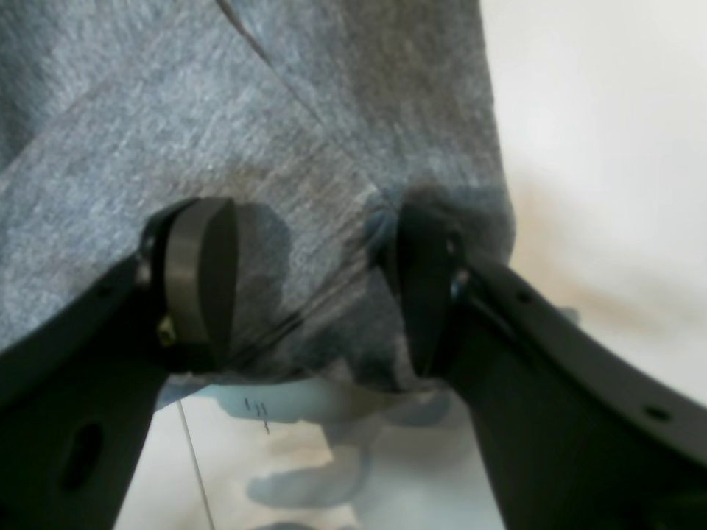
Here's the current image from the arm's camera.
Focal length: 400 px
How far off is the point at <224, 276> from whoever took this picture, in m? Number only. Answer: 0.09
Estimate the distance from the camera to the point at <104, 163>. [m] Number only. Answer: 0.12
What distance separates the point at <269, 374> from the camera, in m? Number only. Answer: 0.12
